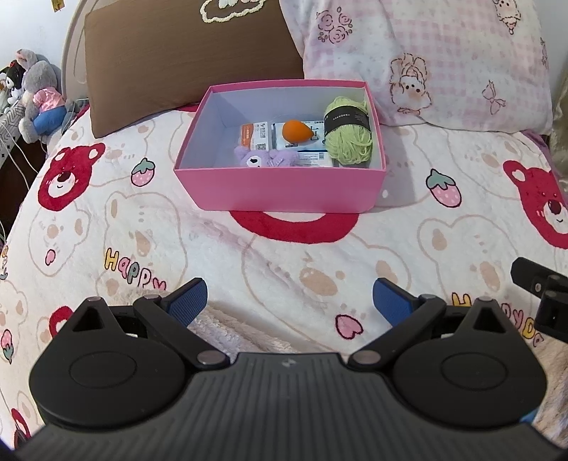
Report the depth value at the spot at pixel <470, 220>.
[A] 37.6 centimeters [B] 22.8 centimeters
A
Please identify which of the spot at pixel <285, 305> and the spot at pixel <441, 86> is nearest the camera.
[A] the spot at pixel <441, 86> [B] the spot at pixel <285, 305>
B
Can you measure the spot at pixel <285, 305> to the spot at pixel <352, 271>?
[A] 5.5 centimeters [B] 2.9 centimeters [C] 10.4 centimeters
C
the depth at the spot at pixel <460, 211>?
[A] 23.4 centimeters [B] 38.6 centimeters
B
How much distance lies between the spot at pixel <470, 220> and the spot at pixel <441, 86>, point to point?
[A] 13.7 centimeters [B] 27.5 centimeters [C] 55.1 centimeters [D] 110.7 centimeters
B
